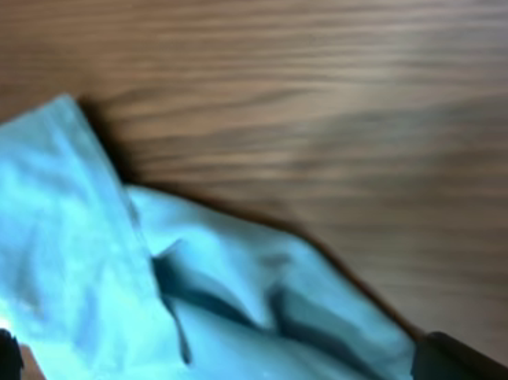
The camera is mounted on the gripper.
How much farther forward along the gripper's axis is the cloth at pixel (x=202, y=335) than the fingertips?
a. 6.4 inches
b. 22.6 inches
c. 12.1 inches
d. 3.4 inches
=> d
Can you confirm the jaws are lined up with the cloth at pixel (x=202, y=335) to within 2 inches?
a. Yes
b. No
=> b
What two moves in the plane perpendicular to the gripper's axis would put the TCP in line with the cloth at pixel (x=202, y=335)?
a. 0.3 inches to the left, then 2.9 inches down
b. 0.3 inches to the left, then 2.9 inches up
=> a
